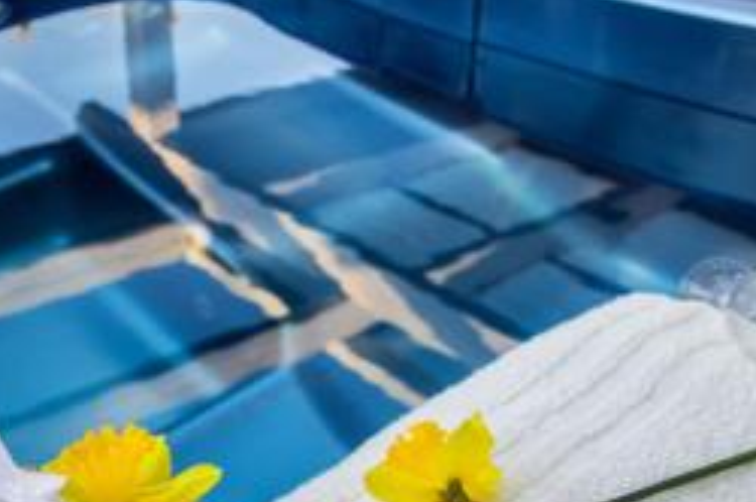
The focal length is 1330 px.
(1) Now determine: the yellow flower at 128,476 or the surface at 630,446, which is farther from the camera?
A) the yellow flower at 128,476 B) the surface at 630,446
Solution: B
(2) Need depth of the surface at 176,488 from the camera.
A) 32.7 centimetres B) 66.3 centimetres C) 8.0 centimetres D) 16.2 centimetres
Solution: B
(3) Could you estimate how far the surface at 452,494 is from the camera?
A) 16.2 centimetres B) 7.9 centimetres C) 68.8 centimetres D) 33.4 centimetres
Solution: C
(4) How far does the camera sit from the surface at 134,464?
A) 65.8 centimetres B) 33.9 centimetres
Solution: A
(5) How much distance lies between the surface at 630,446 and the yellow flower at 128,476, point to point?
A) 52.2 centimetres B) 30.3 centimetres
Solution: B
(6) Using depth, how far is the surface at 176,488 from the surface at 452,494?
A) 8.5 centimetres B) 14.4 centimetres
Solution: B
